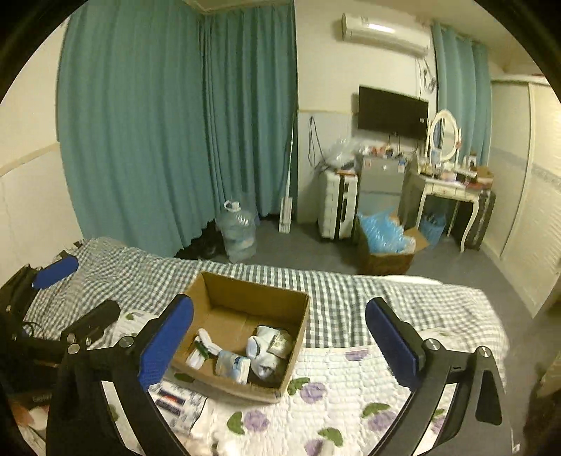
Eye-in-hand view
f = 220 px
Between the spot at [218, 293] and the spot at [201, 184], which is nearer the lens? -> spot at [218, 293]
From the camera's point of view, is the spot at [221, 108] or the cardboard box @ [224, 302] farther away? -> spot at [221, 108]
So which is further, the spot at [380, 383] or the bed @ [351, 288]? -> bed @ [351, 288]
Measure the bed @ [351, 288] to the cardboard box @ [224, 302], straight line. I need it in m. A rough figure will do. Just the number. -> 0.3
